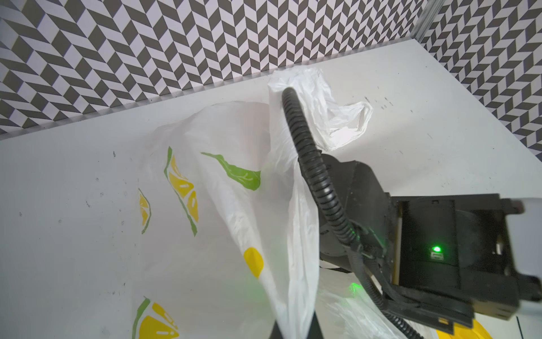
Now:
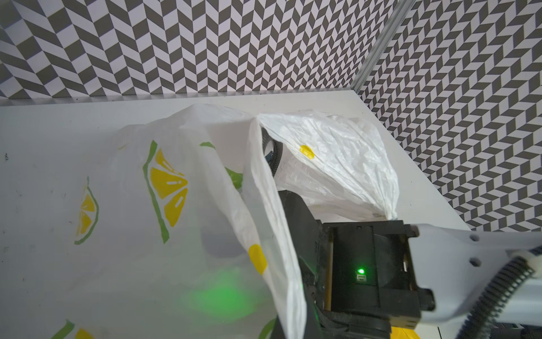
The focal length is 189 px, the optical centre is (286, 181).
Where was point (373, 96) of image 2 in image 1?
[443, 41]
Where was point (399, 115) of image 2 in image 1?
[480, 61]
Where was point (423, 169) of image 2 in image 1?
[515, 131]
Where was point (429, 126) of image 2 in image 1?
[531, 69]
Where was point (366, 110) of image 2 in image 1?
[433, 62]
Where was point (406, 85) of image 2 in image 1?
[497, 16]
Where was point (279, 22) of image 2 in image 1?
out of view
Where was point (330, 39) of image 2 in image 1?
out of view
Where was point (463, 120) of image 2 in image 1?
out of view
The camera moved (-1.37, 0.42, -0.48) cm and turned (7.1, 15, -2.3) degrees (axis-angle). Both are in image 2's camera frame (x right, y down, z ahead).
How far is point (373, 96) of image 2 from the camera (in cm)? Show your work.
In image 1: (443, 41)
Lens distortion: small, but non-square pixels can throw off triangulation
Depth by eye ≈ 76.8 cm
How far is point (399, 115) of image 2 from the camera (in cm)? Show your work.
In image 1: (480, 61)
Lens distortion: small, but non-square pixels can throw off triangulation
Depth by eye ≈ 70.3 cm
